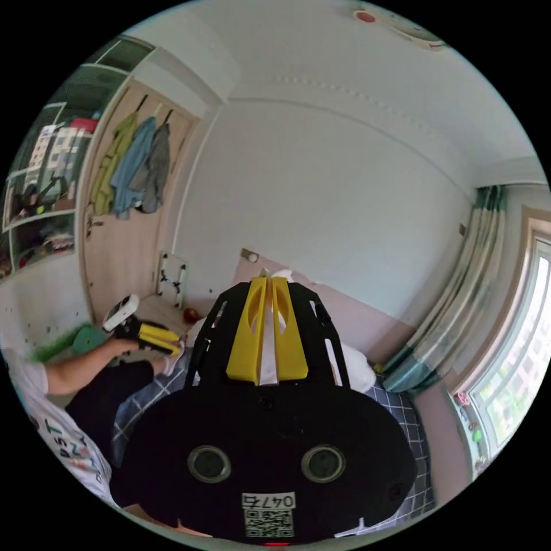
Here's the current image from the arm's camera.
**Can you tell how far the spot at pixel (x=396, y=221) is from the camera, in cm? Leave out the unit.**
106.3

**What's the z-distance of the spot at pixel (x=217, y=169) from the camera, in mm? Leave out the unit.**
1306

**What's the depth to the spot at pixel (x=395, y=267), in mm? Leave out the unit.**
1158

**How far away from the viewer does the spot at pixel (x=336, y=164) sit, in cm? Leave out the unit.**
106.9

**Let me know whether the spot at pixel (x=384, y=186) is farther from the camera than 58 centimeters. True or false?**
True.

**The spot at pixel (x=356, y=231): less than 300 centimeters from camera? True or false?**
True.

